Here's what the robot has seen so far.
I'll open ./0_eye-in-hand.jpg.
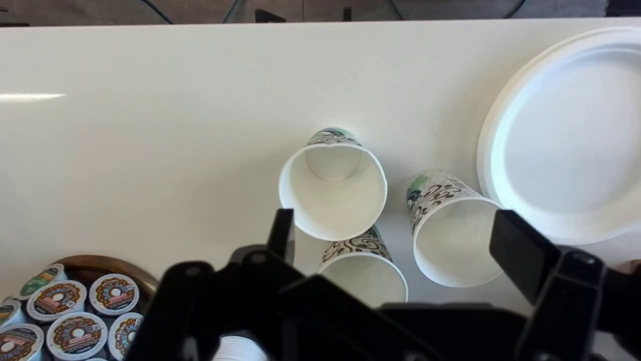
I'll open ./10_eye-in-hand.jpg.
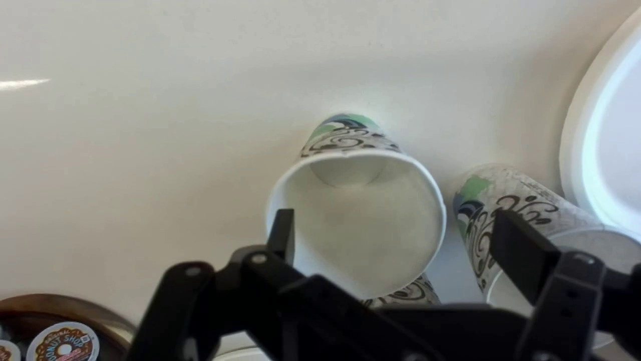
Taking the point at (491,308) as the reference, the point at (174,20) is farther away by 15 centimetres.
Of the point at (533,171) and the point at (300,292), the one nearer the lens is the point at (300,292).
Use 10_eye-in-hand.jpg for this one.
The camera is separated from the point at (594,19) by 24 centimetres.
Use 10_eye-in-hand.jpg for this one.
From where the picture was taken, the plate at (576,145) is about 26 centimetres away.
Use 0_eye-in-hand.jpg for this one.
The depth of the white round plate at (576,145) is 39 centimetres.
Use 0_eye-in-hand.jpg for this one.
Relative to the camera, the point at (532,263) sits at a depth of 13 centimetres.
